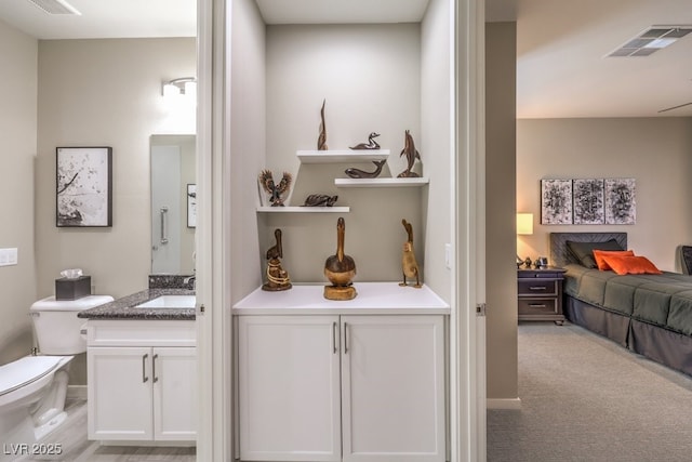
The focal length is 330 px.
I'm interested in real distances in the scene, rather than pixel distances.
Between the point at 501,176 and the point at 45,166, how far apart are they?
332cm

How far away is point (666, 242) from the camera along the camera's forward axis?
4969mm

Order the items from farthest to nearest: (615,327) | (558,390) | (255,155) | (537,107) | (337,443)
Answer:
(537,107) > (615,327) > (558,390) > (255,155) > (337,443)

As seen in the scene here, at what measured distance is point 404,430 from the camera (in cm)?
166

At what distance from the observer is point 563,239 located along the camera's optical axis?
4.86 meters

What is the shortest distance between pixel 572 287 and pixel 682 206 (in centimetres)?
240

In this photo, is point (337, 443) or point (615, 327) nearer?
point (337, 443)

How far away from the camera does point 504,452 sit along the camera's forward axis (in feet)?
6.57

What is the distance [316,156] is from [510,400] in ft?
7.22

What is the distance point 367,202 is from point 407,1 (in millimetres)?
1271

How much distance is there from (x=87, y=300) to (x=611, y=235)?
6.26m

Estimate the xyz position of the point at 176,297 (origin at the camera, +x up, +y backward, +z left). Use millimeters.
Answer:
(-455, -2309, 1168)

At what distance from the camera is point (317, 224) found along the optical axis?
2.32m

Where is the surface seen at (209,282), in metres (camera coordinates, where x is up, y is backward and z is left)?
(-0.24, -1.56, 0.64)

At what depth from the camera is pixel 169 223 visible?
2.44 metres

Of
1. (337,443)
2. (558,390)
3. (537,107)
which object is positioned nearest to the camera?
(337,443)

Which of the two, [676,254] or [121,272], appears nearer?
[121,272]

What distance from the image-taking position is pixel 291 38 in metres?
2.30

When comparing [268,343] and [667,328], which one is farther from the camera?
[667,328]

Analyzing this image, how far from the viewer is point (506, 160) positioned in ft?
7.87

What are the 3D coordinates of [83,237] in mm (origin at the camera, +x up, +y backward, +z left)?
(-48, -2467, 1933)

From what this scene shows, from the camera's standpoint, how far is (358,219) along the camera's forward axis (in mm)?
2324

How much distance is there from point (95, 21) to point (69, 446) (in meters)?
2.71
